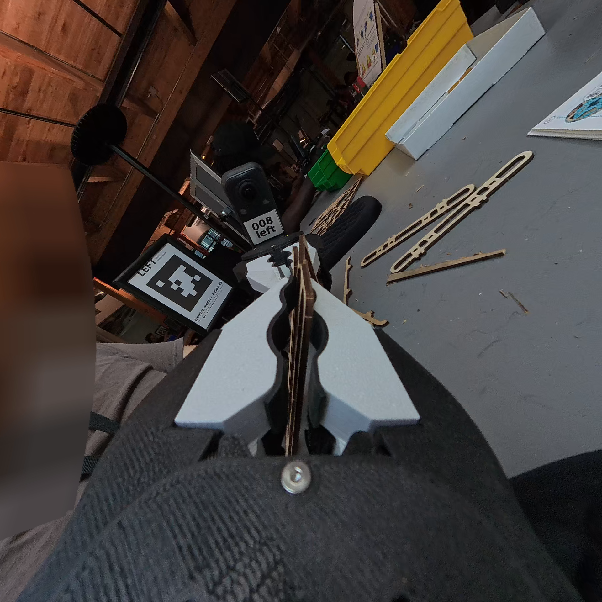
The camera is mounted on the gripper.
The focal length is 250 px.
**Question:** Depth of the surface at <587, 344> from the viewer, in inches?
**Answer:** 3.9

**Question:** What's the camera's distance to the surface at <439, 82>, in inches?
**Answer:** 17.6

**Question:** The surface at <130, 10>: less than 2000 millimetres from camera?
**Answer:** No

